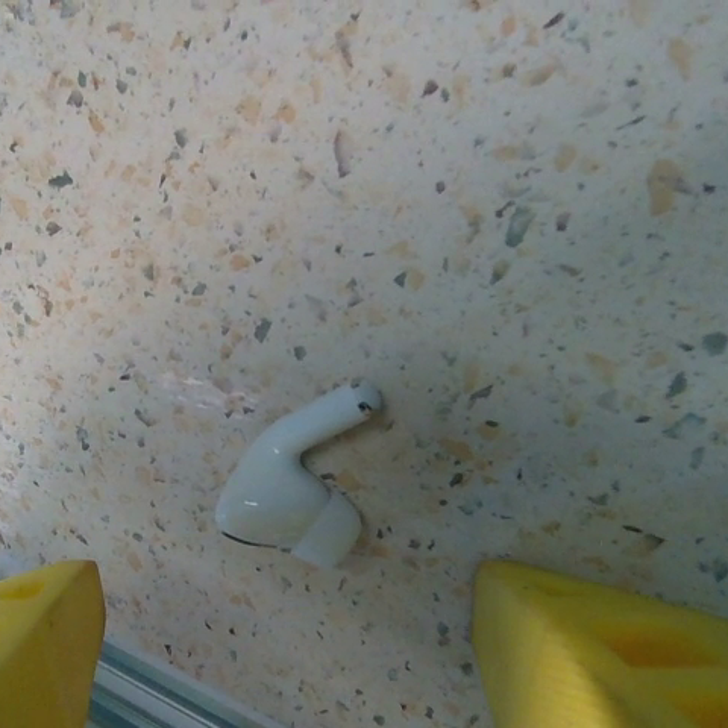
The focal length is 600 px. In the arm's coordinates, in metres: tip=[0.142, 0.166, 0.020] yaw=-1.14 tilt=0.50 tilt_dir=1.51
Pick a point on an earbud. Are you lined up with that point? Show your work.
Earbud: at (272, 504)
Spot straight below the gripper: (304, 567)
Gap right in the image: about -0.006 m
Gap up in the image: about 0.011 m
Image right, in the arm's axes = (cos(yaw), sin(yaw)) = (cos(-1.14), sin(-1.14)) = (0.418, -0.909)
Image up, in the arm's axes = (-sin(yaw), cos(yaw)) = (0.909, 0.418)
Move = gap right * image right + gap up * image up = -0.006 * (0.418, -0.909) + 0.011 * (0.909, 0.418) = (0.007, 0.010) m
Target = tip + move = (0.142, 0.166) + (0.007, 0.010) = (0.149, 0.176) m
Length of the move = sqrt(0.007^2 + 0.010^2) = 0.012 m
Lined up (within 0.02 m)? 0.012 < 0.02, so yes
